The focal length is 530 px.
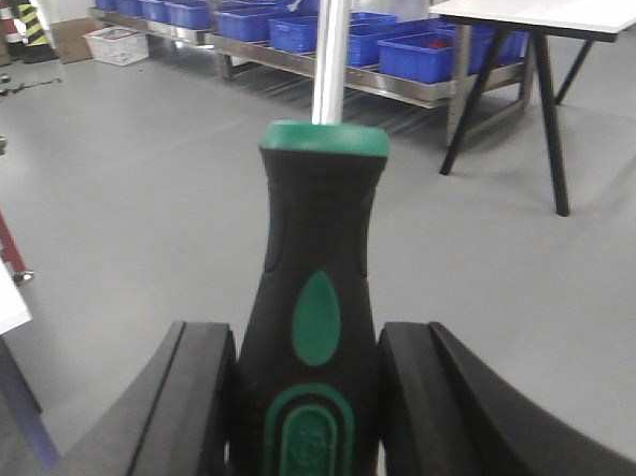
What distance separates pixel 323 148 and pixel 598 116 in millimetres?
3103

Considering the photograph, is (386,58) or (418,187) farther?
(386,58)

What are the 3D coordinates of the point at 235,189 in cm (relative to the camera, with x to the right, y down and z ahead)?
(-38.5, -22.5, 245.7)

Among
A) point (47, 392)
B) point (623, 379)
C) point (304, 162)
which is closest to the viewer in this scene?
point (304, 162)

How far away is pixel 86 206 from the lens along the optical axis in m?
2.433

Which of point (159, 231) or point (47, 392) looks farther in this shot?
point (159, 231)

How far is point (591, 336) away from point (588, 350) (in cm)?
5.8

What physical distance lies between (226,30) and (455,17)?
1.836 metres

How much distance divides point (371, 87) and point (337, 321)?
261.5 cm

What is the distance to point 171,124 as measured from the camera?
3.200 meters

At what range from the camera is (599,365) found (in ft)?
4.863

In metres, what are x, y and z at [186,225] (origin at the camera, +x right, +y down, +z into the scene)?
(-0.554, -0.054, 2.238)

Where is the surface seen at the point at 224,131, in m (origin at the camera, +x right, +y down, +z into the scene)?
(-0.539, -0.613, 3.038)

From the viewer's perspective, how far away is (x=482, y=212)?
213.6cm

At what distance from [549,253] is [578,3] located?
88.4 centimetres

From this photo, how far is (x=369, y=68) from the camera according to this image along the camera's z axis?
266.9cm

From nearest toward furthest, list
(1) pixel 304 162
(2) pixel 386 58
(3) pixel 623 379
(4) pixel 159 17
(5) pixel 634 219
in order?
(1) pixel 304 162 → (3) pixel 623 379 → (5) pixel 634 219 → (2) pixel 386 58 → (4) pixel 159 17

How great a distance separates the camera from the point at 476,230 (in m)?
2.038

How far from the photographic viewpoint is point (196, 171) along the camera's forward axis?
8.674 ft

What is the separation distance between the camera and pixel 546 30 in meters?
1.748

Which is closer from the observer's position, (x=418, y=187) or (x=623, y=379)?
(x=623, y=379)

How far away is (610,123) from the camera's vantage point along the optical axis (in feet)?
8.864
